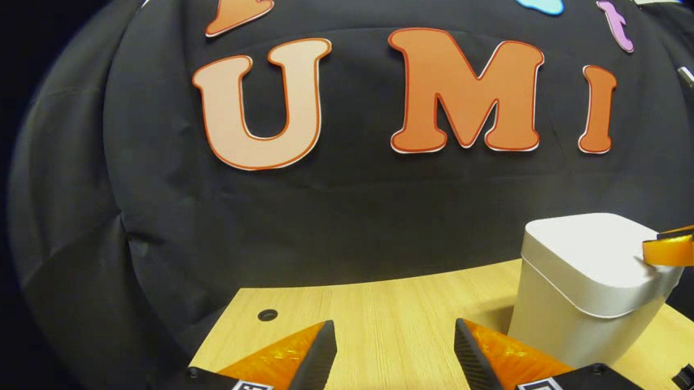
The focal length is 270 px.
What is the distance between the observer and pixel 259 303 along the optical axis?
0.619 m

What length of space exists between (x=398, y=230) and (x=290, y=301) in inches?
13.98

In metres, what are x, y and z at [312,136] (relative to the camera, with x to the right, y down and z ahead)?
(-0.073, -0.133, 0.514)

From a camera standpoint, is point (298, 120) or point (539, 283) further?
point (298, 120)

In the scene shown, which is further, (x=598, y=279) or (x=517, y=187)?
(x=517, y=187)

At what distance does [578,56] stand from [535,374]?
0.794 metres

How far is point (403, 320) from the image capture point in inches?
19.95

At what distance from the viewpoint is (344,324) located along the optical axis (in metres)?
0.518

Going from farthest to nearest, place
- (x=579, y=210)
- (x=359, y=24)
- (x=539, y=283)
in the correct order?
(x=579, y=210) > (x=359, y=24) > (x=539, y=283)

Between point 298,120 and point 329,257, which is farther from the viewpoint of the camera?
point 329,257

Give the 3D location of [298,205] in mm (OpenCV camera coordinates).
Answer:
(-110, 25, 575)

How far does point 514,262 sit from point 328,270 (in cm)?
54.3

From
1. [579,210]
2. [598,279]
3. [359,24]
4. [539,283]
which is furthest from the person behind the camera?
[579,210]

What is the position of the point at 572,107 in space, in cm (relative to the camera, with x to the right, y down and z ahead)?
(54.6, -27.2, 43.7)

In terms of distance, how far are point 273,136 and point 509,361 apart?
1.771 feet

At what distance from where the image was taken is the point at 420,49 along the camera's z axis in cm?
43.5

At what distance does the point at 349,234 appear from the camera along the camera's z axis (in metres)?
0.602

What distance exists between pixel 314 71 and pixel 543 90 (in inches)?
20.23

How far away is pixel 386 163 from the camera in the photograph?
1.754ft

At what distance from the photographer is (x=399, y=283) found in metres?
0.649

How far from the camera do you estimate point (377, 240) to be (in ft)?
1.987

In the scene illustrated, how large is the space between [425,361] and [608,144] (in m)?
0.819

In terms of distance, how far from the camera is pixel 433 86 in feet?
1.524
